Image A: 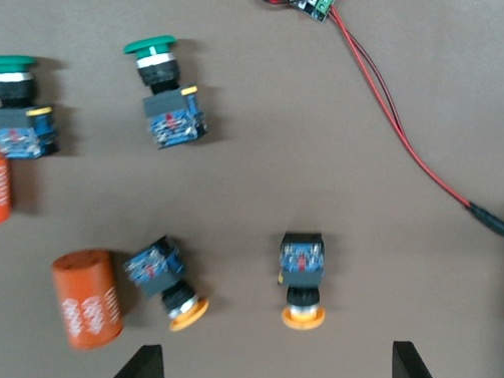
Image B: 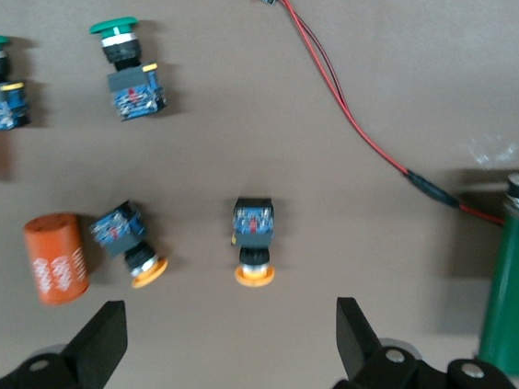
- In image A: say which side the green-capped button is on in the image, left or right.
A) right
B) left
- B
